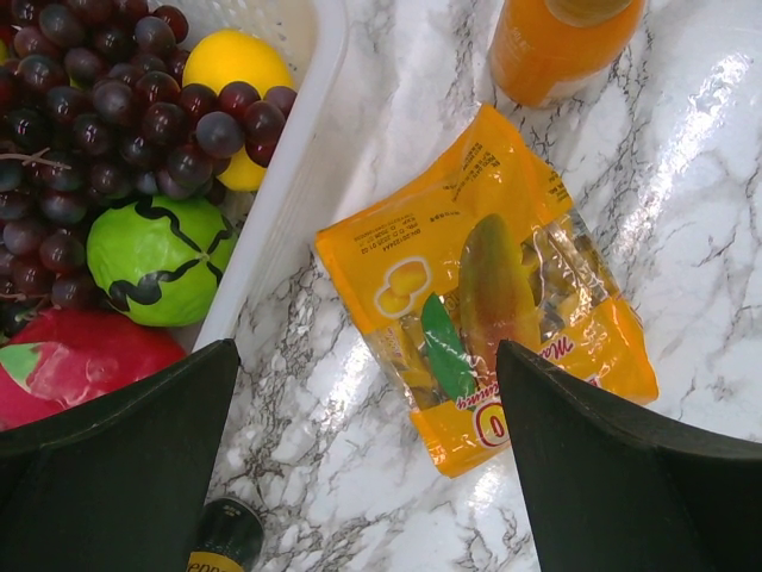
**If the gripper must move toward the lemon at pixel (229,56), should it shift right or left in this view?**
left

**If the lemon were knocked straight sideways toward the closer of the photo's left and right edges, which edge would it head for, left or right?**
left

